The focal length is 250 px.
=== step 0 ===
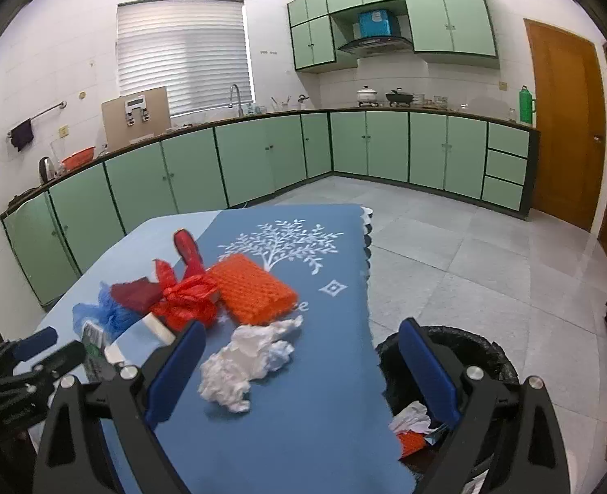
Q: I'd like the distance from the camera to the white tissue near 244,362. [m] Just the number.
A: 0.19
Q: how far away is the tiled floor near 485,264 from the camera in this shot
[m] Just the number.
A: 1.07
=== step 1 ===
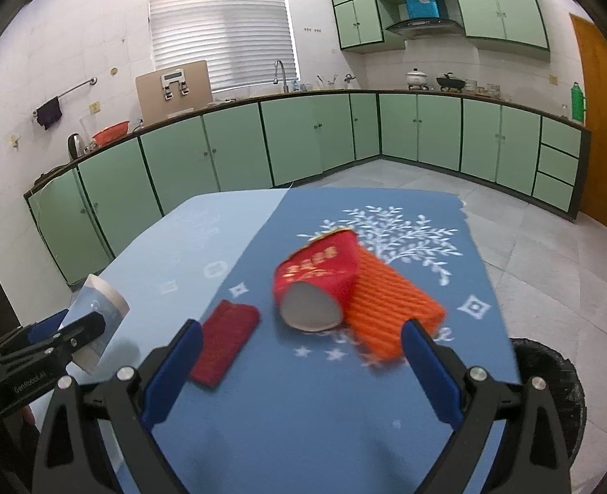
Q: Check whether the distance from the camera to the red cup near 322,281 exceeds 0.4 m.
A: No.
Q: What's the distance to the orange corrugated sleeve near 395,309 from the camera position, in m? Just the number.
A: 0.18
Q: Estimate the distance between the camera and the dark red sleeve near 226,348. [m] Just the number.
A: 0.18
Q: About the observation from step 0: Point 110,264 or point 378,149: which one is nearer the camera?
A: point 110,264
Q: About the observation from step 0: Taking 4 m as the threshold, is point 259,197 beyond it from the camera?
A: No.
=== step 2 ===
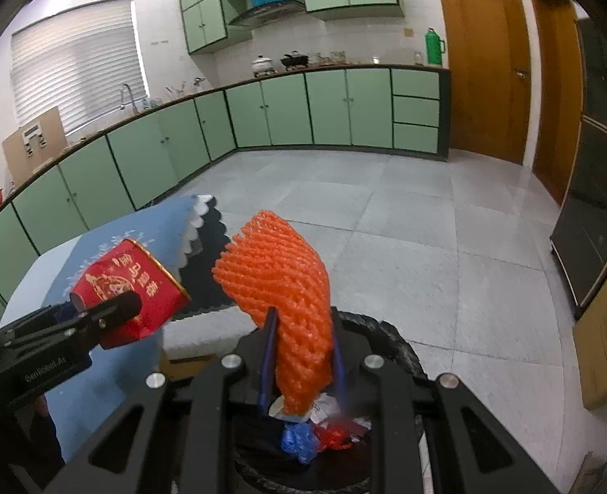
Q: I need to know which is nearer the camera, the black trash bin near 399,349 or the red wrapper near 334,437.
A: black trash bin
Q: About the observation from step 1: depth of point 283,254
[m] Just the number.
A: 0.31
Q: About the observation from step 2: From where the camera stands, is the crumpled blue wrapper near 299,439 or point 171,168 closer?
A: crumpled blue wrapper near 299,439
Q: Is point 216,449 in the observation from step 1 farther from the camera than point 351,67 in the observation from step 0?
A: No.
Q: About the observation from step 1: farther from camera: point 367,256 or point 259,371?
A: point 367,256
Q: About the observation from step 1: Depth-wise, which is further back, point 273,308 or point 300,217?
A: point 300,217
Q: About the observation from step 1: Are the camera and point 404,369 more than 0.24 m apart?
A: No.
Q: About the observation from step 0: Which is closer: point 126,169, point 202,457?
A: point 202,457
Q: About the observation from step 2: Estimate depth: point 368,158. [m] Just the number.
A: 1.86
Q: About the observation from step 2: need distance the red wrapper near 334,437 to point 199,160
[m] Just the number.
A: 2.35
